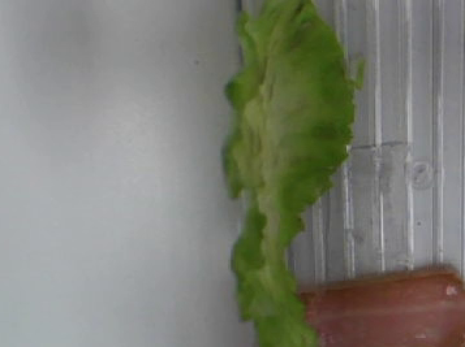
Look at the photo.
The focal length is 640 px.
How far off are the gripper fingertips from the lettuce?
9.9 cm
